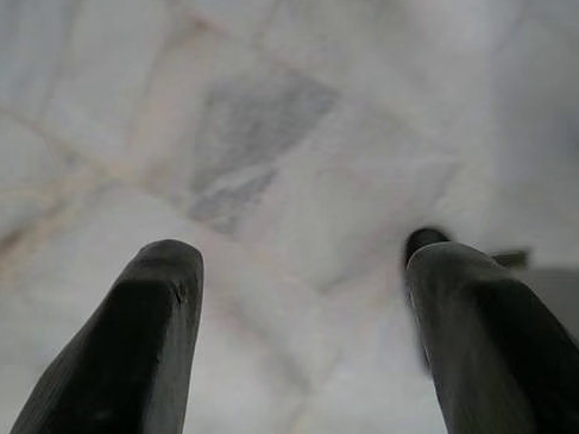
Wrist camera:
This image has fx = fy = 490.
(1) How far away from the viewer does the spot at <406, 123> sit, in cm? Number only.
Solution: 62.5
(2) Quick check: how far is the spot at <406, 123> from the spot at <392, 20>, in cm? Number only.
Solution: 13.0
(3) Is the gap between the camera and the spot at <369, 227> smaller than 80 cm? Yes or no?
Solution: yes
(4) How far does the spot at <315, 268> lie from the point of view of this shot, in cm? Number only.
Solution: 64.9
(5) distance camera the spot at <356, 106>
[cm] Number only.
Solution: 63.4
